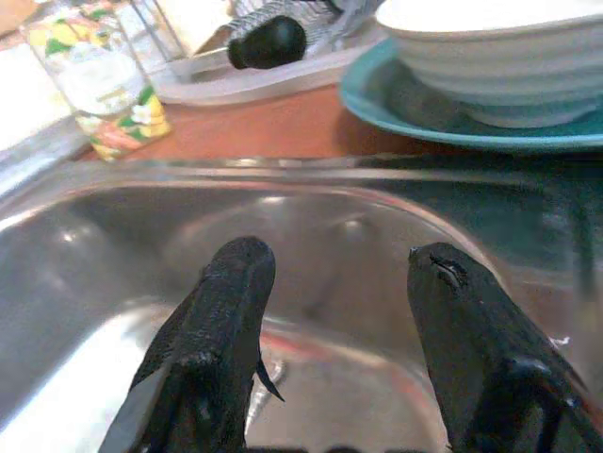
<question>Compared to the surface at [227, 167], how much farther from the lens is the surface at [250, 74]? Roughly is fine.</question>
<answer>104 millimetres</answer>
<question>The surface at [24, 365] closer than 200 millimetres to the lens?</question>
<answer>no</answer>
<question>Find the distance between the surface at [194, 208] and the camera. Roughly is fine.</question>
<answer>280 millimetres</answer>
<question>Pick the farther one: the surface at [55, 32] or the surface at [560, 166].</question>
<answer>the surface at [55, 32]</answer>
